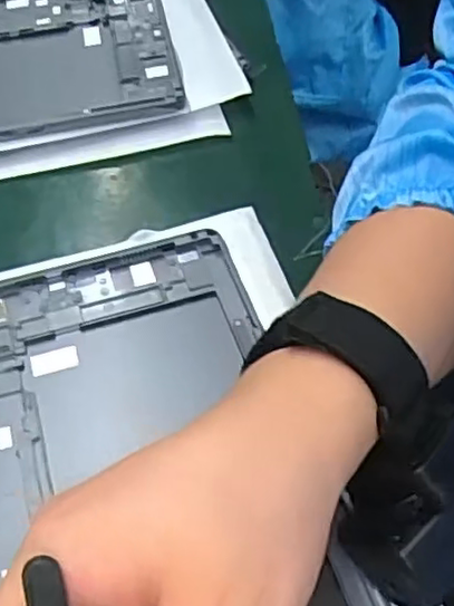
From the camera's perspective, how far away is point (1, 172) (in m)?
0.392

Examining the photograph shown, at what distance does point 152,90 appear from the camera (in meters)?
0.415

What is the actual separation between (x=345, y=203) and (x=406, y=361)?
0.096 m

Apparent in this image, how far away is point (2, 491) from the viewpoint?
0.277m

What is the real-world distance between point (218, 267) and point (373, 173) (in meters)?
0.087

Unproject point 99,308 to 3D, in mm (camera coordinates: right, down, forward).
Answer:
(-60, 3, 329)

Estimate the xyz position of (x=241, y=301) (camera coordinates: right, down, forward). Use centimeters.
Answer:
(0.6, -0.1, 33.0)

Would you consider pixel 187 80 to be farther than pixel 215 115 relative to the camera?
Yes

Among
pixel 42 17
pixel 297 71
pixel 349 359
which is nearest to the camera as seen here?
pixel 349 359

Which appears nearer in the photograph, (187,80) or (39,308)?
(39,308)

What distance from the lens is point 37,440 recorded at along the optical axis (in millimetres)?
287

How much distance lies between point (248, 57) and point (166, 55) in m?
0.051

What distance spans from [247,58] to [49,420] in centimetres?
26.0

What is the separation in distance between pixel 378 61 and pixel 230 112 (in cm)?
41.9

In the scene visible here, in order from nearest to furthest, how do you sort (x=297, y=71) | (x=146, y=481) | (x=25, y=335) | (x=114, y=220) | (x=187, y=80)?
1. (x=146, y=481)
2. (x=25, y=335)
3. (x=114, y=220)
4. (x=187, y=80)
5. (x=297, y=71)

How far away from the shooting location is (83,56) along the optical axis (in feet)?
1.490

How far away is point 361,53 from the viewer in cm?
76.4

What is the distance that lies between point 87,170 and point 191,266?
0.098 m

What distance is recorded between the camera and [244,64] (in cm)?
43.8

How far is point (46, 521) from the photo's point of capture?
18.4cm

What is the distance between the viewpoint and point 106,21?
1.552 feet

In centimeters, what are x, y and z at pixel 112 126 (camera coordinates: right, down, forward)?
(-6.6, -10.1, 40.3)

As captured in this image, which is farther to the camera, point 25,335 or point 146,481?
point 25,335
